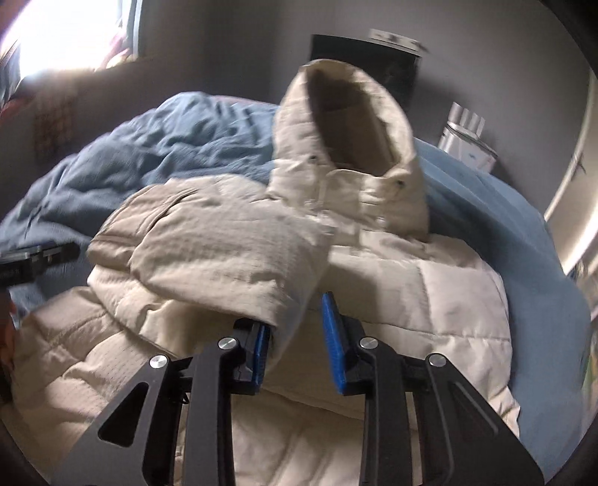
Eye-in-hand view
The spot at (441, 284) farther than the spot at (129, 313) by?
(A) 9.1 centimetres
(B) 5.1 centimetres
Answer: A
Tell me the distance between the camera and the spot at (132, 334).
(A) 16.4 centimetres
(B) 26.5 centimetres
(C) 69.1 centimetres
(D) 42.8 centimetres
Answer: A
So how far away from us is the spot at (349, 98) in this picture?
(A) 21.9 centimetres
(B) 8.2 centimetres
(C) 13.4 centimetres
(D) 35.8 centimetres
Answer: D
Depth estimate for the spot at (446, 295), please.
(A) 12.3 centimetres
(B) 22.9 centimetres
Answer: B
Of the spot at (455, 168) and the spot at (282, 168), is the latter farther from the camera?
(A) Yes
(B) No
Answer: B
